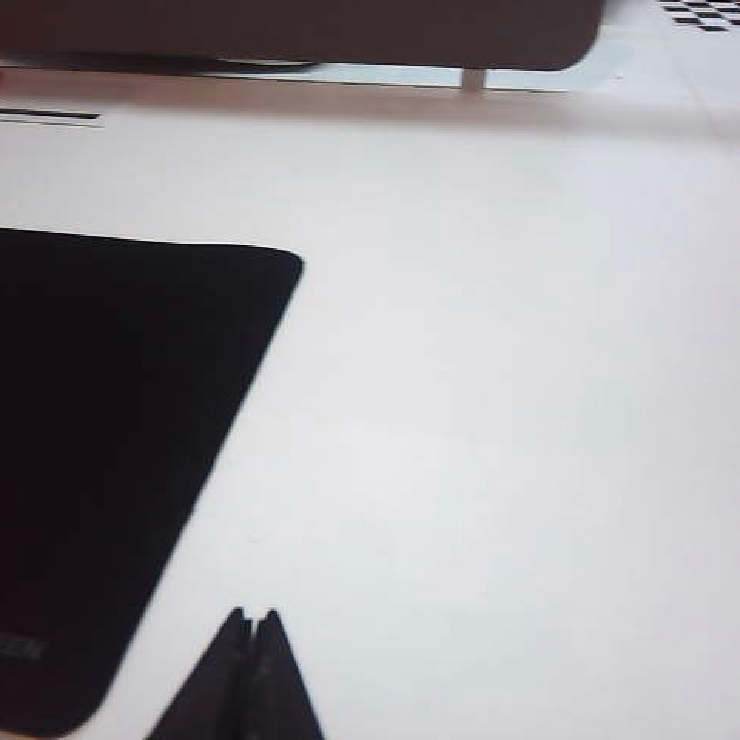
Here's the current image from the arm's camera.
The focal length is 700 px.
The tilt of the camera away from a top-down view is 52 degrees.
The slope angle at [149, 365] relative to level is 0 degrees.
